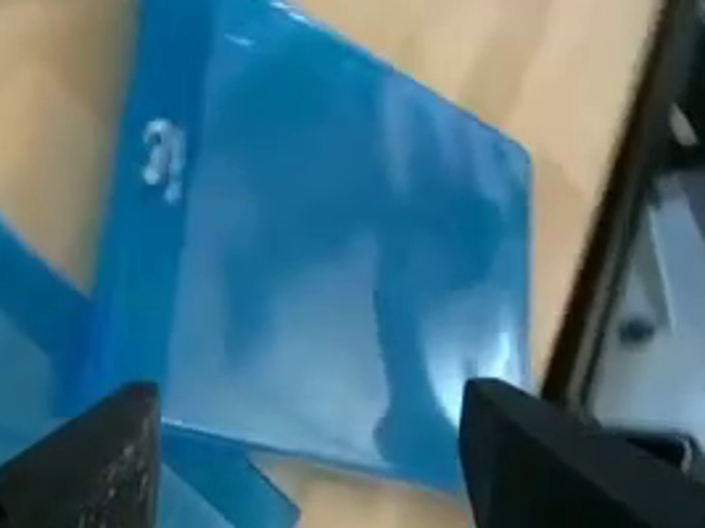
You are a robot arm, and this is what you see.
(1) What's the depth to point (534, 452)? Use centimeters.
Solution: Approx. 8.8 centimeters
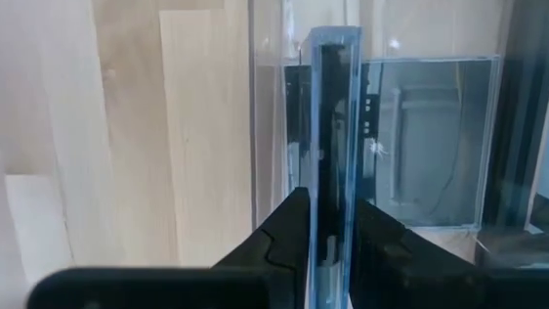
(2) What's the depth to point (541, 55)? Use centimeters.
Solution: Approx. 20.3 centimeters
